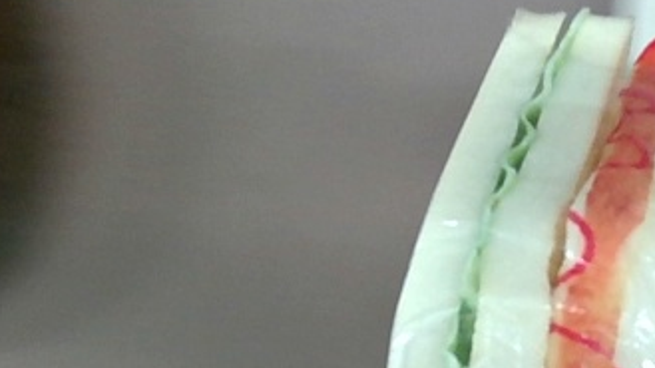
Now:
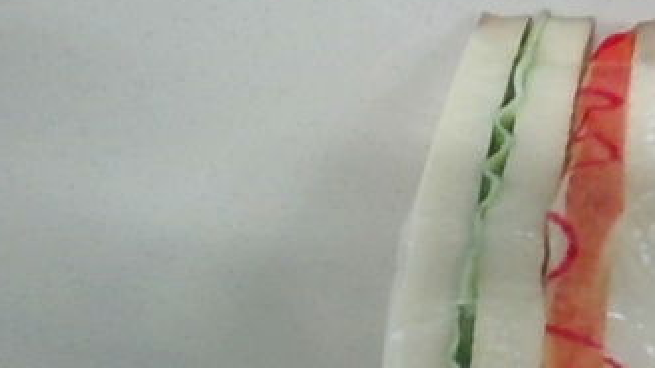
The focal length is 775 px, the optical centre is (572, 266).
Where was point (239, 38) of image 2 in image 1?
out of view
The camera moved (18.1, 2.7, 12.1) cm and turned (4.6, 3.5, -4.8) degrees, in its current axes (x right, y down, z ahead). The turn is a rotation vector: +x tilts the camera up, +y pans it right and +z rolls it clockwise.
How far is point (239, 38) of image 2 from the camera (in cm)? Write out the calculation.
Same point in image 1: out of view, so can't triangulate
Estimated depth ≈ 18.4 cm
